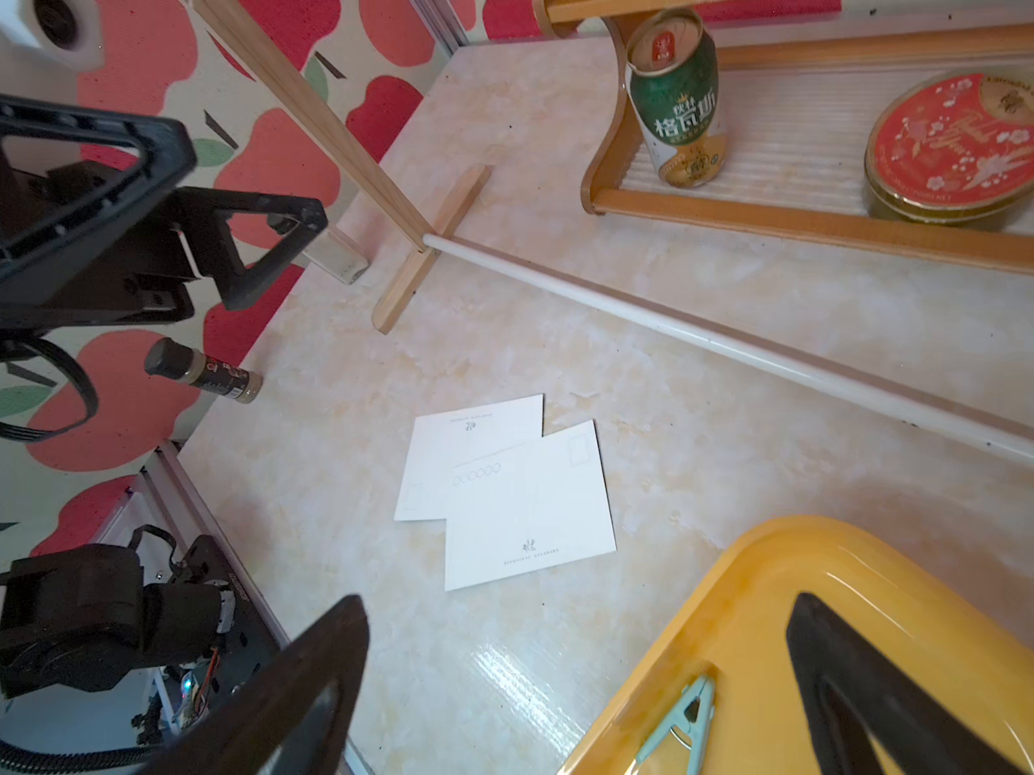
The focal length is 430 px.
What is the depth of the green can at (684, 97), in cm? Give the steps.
Real span ≈ 6.2 cm
Opposite edges: (632, 104), (718, 93)
Apparent span = √((718 − 632)² + (104 − 93)²) = 87 px
Depth = focal length × real span ÷ apparent span = 430 × 6.2 ÷ 87 = 30.6 cm
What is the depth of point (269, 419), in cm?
53.0
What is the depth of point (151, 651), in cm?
35.5
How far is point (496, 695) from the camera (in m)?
0.299
